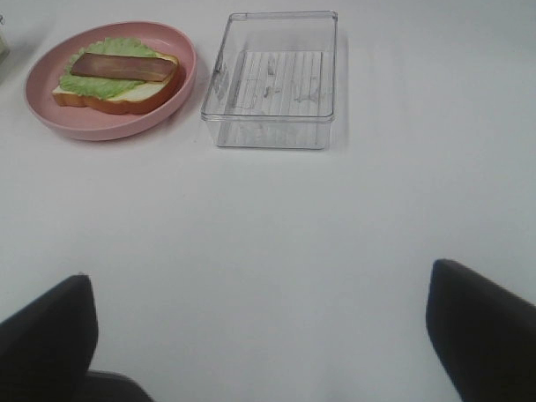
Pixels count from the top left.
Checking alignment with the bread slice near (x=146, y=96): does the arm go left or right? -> left
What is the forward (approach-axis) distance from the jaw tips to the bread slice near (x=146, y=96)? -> 15.7 in
